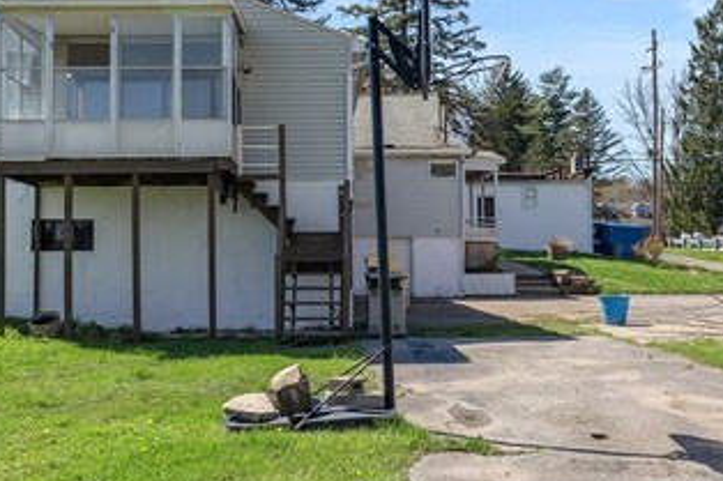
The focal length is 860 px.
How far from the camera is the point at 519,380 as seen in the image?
9.51 meters

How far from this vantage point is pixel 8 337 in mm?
12806

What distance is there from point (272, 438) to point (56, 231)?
1022 centimetres

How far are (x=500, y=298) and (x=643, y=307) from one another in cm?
333

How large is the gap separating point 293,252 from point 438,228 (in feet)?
24.5

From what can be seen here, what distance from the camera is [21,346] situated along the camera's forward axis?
12044 mm

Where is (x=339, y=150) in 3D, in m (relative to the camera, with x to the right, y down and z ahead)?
(-0.41, -1.64, 15.55)

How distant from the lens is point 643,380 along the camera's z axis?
9.54 m

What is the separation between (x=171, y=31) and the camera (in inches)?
564

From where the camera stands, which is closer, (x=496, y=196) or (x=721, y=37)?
(x=496, y=196)

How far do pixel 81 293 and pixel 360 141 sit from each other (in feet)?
30.1

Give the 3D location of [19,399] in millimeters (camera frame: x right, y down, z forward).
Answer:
(-3326, 1539, 8234)

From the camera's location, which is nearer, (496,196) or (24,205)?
(24,205)

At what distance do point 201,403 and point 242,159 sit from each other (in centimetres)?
772

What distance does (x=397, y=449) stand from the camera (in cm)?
623

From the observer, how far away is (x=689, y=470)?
19.3 ft

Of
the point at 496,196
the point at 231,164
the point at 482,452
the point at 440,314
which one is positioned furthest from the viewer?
the point at 496,196

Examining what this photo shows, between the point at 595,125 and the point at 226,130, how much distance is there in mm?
55920

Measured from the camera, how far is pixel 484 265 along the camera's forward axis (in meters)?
24.2

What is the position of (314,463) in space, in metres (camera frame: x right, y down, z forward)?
(-0.32, 1.49, 5.80)

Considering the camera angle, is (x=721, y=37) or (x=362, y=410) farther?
(x=721, y=37)

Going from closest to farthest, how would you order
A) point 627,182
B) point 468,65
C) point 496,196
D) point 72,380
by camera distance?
1. point 72,380
2. point 496,196
3. point 468,65
4. point 627,182

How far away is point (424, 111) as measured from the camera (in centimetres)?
2362
